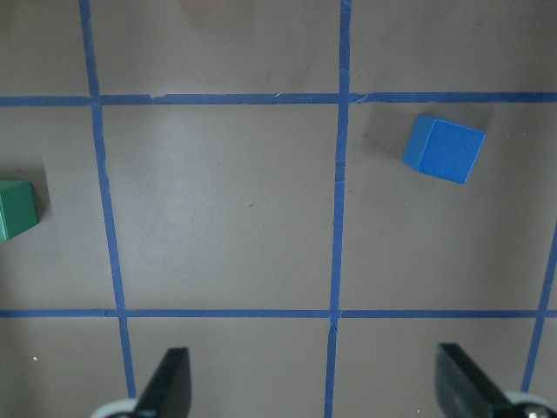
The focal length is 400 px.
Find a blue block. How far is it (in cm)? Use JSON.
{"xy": [444, 147], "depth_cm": 35.7}
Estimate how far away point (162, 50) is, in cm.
38.5
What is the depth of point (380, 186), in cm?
42.1
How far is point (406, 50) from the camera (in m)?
0.382
